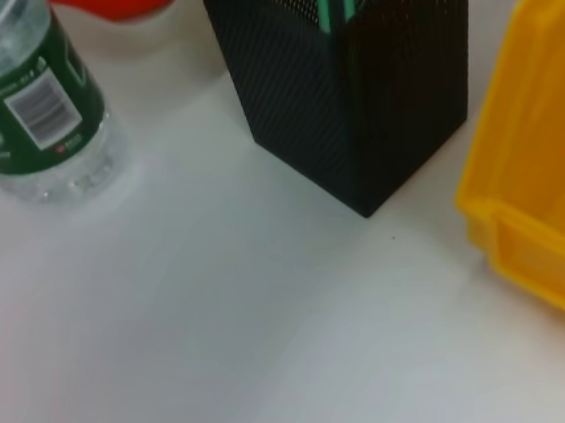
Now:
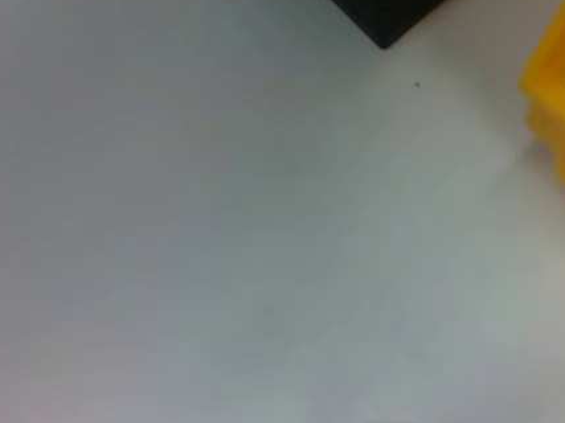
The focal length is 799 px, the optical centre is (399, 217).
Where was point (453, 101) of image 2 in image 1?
[419, 244]
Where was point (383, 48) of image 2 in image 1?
[366, 217]
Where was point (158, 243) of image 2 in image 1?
[221, 368]
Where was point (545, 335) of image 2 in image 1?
[508, 391]
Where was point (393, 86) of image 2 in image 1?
[377, 241]
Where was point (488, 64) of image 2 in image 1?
[440, 218]
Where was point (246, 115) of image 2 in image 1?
[276, 273]
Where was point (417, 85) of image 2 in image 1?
[393, 238]
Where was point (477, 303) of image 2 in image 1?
[456, 376]
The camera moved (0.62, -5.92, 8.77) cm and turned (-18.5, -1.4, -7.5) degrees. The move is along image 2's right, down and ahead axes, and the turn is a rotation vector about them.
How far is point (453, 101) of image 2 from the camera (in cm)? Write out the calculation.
Same point in image 1: (419, 244)
Lens distortion: small
With the camera's turn undone = (419, 244) rotated by (18.5, 1.4, 7.5) degrees = (454, -16)
Disparity in y = -16 − 101 = -117 px
Pixels from centre = -16 − 217 = -233 px
Depth = (focal length × move down − pixels from centre × move ahead) / disparity = (799 × (-5.92) − (-233) × 8.77) / (-117) = (-4730.08 − (-2043.41)) / (-117) = -2686.67 / (-117) = 23.0 cm
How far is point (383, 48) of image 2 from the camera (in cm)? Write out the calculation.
Same point in image 1: (366, 217)
Lens distortion: small
With the camera's turn undone = (366, 217) rotated by (18.5, 1.4, 7.5) degrees = (402, -53)
Disparity in y = -53 − 48 = -101 px
Pixels from centre = -53 − 217 = -270 px
Depth = (focal length × move down − pixels from centre × move ahead) / disparity = (799 × (-5.92) − (-270) × 8.77) / (-101) = (-4730.08 − (-2367.9)) / (-101) = -2362.18 / (-101) = 23.4 cm
